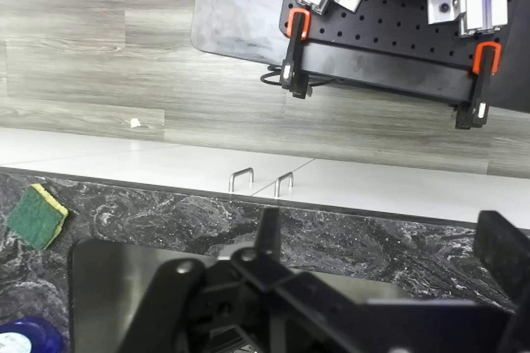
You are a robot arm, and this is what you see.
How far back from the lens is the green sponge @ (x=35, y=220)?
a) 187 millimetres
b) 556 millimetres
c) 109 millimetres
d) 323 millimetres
b
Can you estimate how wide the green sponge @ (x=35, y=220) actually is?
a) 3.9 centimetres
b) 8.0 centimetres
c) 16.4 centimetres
b
